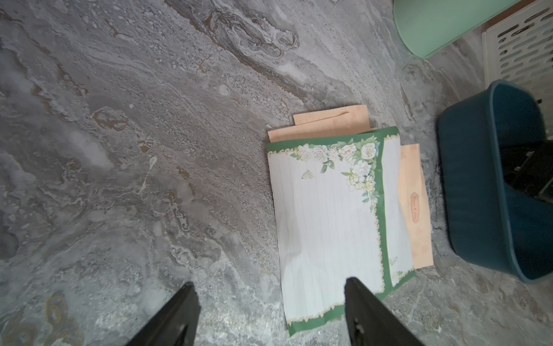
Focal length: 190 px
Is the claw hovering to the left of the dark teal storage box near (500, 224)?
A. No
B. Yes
B.

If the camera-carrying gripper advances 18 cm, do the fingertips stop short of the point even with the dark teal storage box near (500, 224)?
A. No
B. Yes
A.

